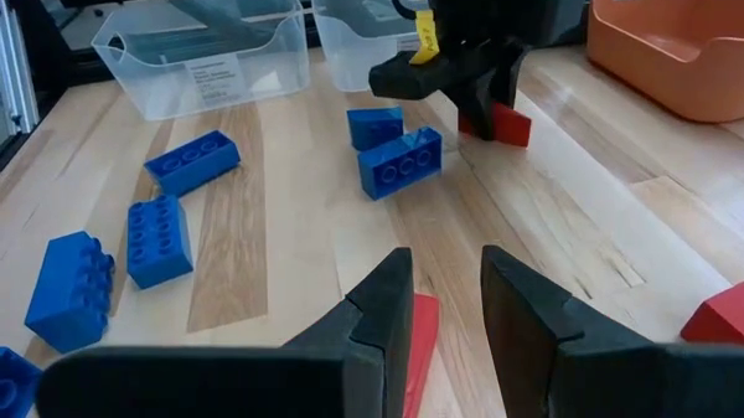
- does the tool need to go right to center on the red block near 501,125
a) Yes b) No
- a)
